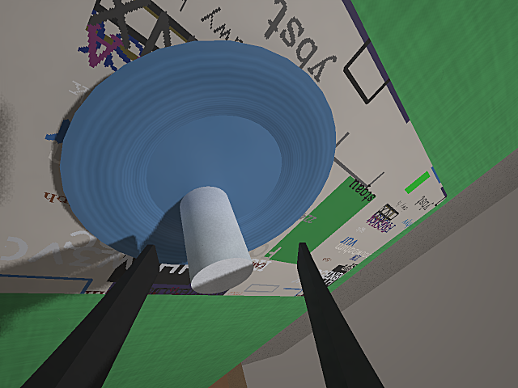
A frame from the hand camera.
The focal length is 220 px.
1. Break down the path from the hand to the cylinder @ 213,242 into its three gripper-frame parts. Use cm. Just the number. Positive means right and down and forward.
[-0.5, -1.5, -0.8]
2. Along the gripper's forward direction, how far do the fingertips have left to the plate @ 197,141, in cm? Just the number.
1.9
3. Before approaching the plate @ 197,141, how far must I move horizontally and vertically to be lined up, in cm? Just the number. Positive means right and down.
[-1.4, -5.6]
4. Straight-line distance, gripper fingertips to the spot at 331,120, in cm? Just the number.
9.1
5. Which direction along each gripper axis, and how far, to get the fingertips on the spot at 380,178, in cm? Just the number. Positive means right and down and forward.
[+13.0, -0.8, +9.2]
